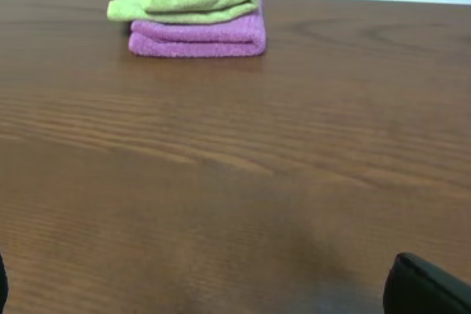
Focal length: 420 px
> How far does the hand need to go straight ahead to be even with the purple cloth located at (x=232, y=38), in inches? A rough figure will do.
14
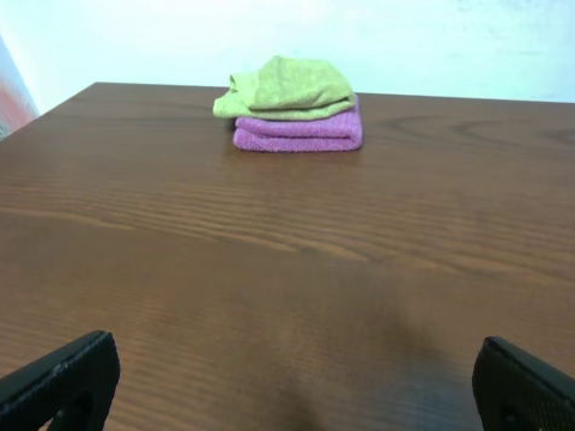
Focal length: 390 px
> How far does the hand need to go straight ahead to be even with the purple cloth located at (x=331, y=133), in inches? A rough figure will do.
14
